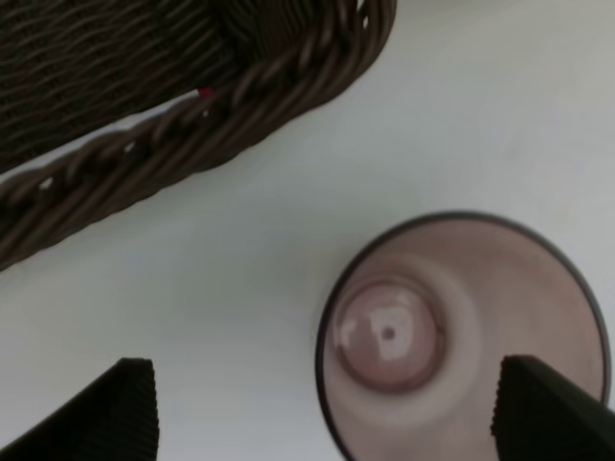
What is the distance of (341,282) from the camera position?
9.17 inches

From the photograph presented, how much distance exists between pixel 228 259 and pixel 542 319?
128 millimetres

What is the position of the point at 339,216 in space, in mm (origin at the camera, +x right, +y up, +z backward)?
(13, 5, -235)

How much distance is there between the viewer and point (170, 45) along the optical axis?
0.235 m

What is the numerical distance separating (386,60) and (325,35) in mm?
110

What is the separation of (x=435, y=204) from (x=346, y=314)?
0.058 m

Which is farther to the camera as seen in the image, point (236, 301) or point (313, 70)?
point (236, 301)

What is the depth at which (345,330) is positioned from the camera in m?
0.231

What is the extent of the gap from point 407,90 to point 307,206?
64 millimetres

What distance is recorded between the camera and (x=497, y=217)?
0.787 feet

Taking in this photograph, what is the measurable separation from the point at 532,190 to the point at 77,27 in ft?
0.637

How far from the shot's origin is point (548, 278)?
239 millimetres

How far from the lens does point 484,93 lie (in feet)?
0.802

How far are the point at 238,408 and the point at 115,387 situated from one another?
13.0 cm

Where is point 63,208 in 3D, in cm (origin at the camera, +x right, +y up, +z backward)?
(-5.6, 0.4, -13.4)

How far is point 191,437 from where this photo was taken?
0.222m

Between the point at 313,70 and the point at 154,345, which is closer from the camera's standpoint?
the point at 313,70

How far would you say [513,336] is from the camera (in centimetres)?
23.6

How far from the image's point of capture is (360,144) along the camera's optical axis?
239 millimetres

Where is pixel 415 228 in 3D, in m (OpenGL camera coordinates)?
(0.044, 0.000, -0.237)

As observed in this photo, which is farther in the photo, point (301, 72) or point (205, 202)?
point (205, 202)
